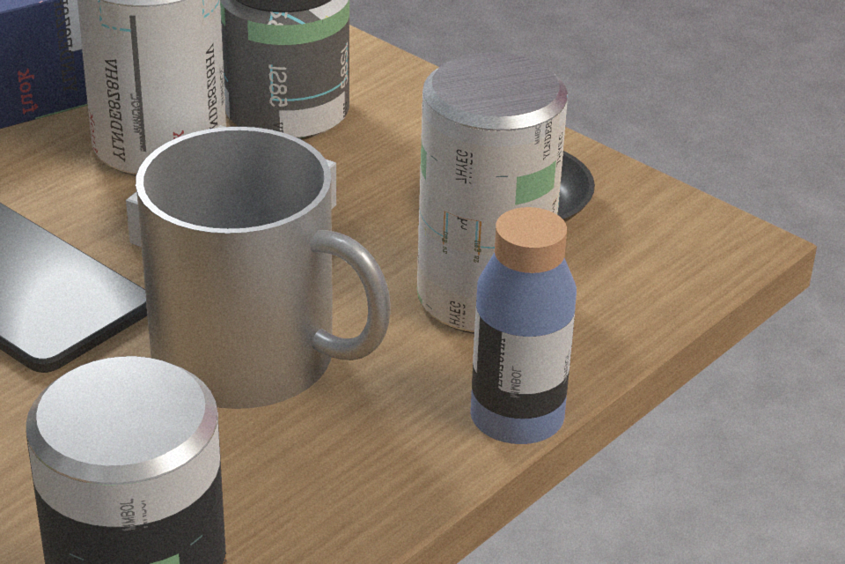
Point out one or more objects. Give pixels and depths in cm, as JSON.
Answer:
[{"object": "can", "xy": [481, 168], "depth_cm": 78.2}, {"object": "bottle", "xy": [524, 330], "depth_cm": 74.2}]

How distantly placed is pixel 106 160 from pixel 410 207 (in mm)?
168

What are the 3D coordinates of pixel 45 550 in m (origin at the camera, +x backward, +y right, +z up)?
(-0.625, -0.135, -0.096)

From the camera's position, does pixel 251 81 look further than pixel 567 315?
Yes

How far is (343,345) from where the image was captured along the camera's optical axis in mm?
788

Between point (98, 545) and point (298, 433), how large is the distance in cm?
19.2

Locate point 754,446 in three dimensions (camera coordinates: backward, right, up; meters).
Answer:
(-1.923, 0.366, -0.181)

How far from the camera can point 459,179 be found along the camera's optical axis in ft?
2.592

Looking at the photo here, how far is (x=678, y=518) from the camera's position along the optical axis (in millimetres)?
1828

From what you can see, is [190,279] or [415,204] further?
[415,204]

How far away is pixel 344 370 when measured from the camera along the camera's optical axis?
2.685 ft

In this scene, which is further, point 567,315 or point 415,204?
point 415,204

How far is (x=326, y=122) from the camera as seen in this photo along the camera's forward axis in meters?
0.976

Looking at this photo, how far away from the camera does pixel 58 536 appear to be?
60.7cm

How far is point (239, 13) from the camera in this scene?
93.6 centimetres

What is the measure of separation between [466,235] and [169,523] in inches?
10.00

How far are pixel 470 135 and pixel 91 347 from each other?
20.8 centimetres

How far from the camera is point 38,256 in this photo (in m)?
0.871
